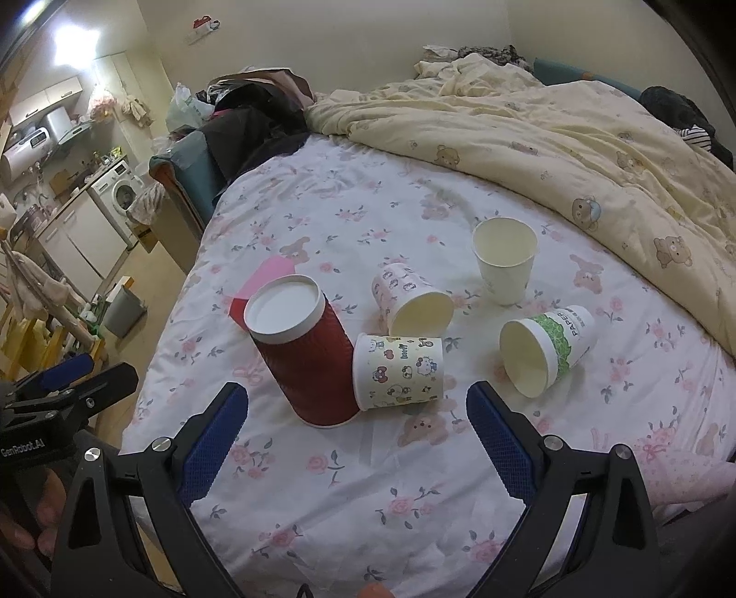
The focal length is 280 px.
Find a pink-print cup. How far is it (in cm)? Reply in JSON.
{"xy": [410, 299], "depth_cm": 24.6}
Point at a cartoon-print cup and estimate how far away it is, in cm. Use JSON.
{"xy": [398, 370], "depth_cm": 21.6}
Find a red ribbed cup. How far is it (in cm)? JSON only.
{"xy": [304, 354], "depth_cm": 19.1}
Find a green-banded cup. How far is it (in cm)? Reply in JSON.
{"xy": [545, 347], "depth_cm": 18.1}
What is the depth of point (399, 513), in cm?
17.4
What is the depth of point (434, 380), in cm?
21.4
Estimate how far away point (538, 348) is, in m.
0.186
